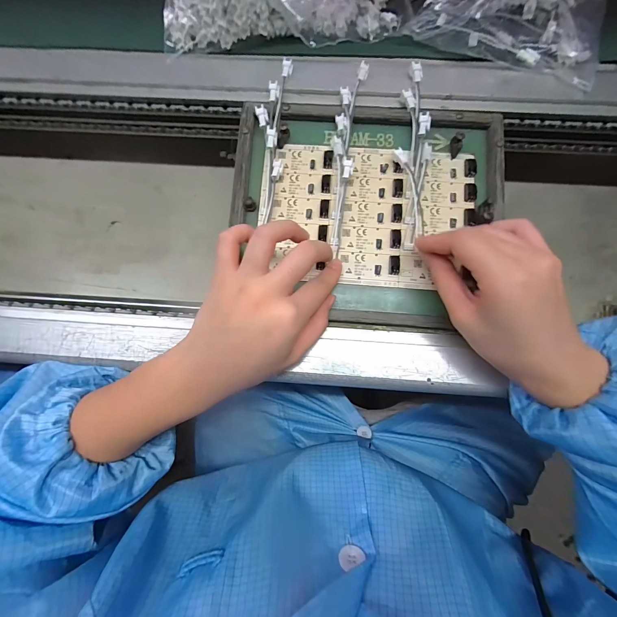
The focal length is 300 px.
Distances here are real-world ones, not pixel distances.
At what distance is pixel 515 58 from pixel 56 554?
1.819ft

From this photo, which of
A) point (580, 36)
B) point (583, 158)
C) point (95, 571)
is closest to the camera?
point (95, 571)

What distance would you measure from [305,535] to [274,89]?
0.38 m

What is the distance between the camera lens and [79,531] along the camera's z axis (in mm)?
231

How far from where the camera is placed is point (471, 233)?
0.20 meters

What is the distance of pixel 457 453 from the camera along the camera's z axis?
412 millimetres

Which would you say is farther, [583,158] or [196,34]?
[583,158]

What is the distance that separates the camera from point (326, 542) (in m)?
0.24

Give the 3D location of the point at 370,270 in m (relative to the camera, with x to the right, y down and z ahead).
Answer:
(0.055, -0.034, 0.272)

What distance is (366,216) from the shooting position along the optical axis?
27.7cm

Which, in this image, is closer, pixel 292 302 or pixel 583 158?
pixel 292 302

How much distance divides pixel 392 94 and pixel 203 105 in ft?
0.60

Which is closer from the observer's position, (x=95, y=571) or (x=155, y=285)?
(x=95, y=571)

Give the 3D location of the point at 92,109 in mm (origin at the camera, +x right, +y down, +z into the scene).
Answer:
(-217, -200, 305)

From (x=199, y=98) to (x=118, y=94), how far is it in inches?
3.22

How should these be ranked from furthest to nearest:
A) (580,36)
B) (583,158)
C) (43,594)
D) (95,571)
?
(583,158)
(580,36)
(95,571)
(43,594)

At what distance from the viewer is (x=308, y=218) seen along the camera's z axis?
0.28m

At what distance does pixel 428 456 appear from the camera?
408 mm

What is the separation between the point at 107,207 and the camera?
0.40 m

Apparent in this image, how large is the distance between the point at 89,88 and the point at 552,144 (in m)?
0.61

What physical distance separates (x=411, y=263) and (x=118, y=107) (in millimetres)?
327

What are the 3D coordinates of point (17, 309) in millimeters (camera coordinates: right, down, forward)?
(-262, 1, 273)

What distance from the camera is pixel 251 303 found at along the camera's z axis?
0.662ft
